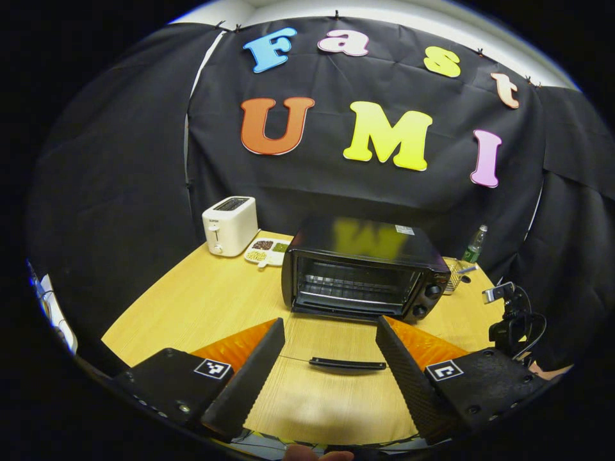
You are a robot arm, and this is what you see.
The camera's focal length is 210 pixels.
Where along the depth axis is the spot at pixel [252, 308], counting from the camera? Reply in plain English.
The depth is 0.447 m.

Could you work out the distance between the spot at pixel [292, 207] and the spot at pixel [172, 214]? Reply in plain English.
Just about 0.566 m.

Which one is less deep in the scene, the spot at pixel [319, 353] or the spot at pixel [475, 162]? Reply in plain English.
The spot at pixel [319, 353] is nearer the lens.

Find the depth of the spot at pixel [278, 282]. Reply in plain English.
Close to 0.548 m.

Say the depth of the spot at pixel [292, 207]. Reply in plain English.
0.855 m.

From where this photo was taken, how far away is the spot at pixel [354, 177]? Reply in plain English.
Approximately 0.763 m.

